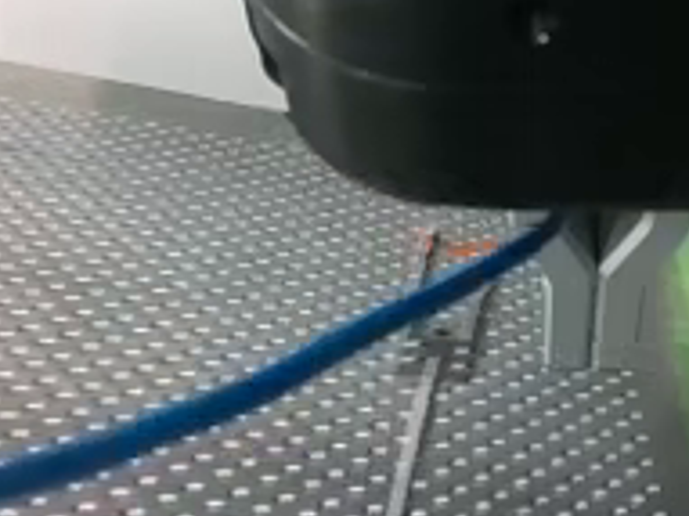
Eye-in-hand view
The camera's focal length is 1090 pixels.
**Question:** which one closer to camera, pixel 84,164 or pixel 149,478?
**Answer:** pixel 149,478

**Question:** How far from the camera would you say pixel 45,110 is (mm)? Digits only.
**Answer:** 806

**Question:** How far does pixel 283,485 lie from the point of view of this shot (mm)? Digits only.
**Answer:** 506

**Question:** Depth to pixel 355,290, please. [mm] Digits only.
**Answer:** 658

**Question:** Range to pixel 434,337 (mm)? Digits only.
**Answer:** 411

